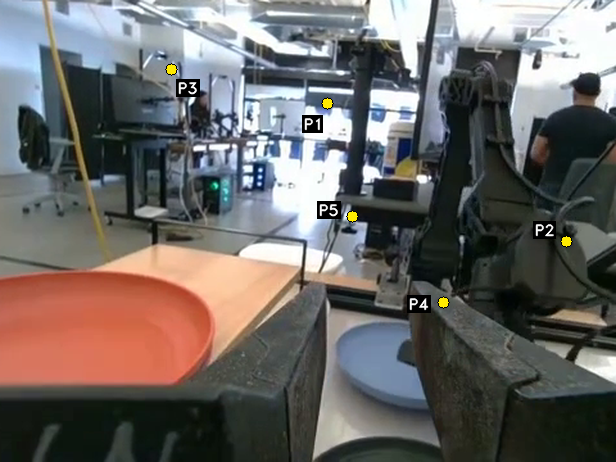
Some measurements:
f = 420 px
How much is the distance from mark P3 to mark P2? 5.067 m
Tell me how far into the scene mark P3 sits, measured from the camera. 4.750 m
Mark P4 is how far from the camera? 0.090 m
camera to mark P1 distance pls 4.856 m
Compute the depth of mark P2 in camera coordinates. 0.355 m
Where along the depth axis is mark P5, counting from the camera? 1.097 m
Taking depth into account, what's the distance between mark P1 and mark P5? 4.030 m
